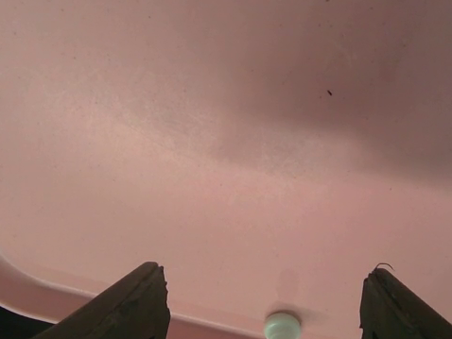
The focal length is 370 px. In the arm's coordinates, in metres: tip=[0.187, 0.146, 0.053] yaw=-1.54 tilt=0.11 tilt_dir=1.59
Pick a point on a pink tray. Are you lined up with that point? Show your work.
Pink tray: at (264, 113)
Spot straight below the gripper: (280, 201)
Error right in the image ≈ -0.006 m
Error up in the image ≈ 0.033 m
Image right, in the arm's axes = (cos(yaw), sin(yaw)) = (cos(-1.54), sin(-1.54)) = (0.031, -1.000)
Image up, in the arm's axes = (-sin(yaw), cos(yaw)) = (1.000, 0.031)
Move = error right * image right + error up * image up = -0.006 * (0.031, -1.000) + 0.033 * (1.000, 0.031) = (0.033, 0.007) m
New position = tip + move = (0.187, 0.146) + (0.033, 0.007) = (0.220, 0.153) m
Distance to move = sqrt(0.033^2 + 0.007^2) = 0.034 m
Lined up (within 0.02 m)? 0.034 >= 0.02, so no
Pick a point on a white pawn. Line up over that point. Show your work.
White pawn: at (283, 327)
Spot straight below the gripper: (280, 201)
Error right in the image ≈ 0.002 m
Error up in the image ≈ -0.059 m
Image right, in the arm's axes = (cos(yaw), sin(yaw)) = (cos(-1.54), sin(-1.54)) = (0.031, -1.000)
Image up, in the arm's axes = (-sin(yaw), cos(yaw)) = (1.000, 0.031)
Move = error right * image right + error up * image up = 0.002 * (0.031, -1.000) + (-0.059) * (1.000, 0.031) = (-0.059, -0.004) m
New position = tip + move = (0.187, 0.146) + (-0.059, -0.004) = (0.128, 0.142) m
Distance to move = sqrt((-0.059)^2 + (-0.004)^2) = 0.059 m
Lined up before moving (within 0.02 m)? 0.059 >= 0.02, so no
